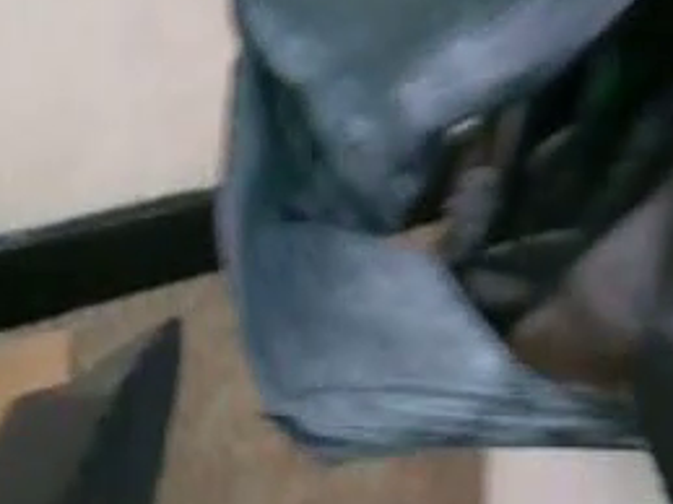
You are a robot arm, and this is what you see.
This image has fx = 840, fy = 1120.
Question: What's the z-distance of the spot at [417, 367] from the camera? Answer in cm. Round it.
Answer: 18 cm

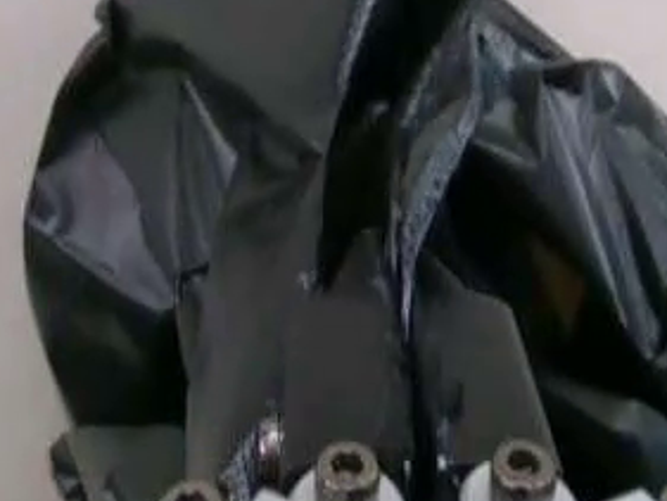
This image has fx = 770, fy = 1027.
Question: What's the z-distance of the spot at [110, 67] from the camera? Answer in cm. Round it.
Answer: 19 cm

